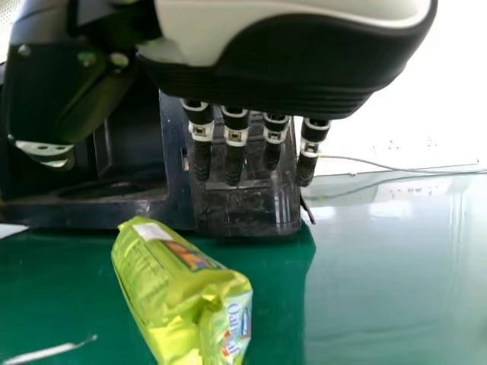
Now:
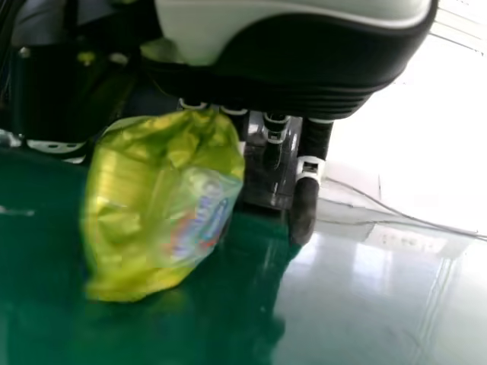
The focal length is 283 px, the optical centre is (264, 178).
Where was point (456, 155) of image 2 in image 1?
[440, 98]
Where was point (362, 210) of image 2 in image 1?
[363, 174]
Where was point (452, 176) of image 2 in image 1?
[440, 119]
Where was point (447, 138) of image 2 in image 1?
[427, 83]
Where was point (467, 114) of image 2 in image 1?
[440, 55]
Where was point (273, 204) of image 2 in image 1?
[278, 233]
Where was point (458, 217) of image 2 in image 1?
[456, 156]
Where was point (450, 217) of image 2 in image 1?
[448, 158]
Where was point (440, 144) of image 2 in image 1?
[421, 92]
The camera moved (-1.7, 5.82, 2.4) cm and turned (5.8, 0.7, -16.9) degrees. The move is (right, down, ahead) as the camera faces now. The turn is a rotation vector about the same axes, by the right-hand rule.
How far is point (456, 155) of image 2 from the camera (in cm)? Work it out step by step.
Match in image 1: (440, 98)
Lens distortion: too large to triangulate
Depth: about 66.7 cm
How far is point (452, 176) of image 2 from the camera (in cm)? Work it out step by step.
Match in image 1: (440, 119)
Lens distortion: too large to triangulate
Depth: about 66.7 cm
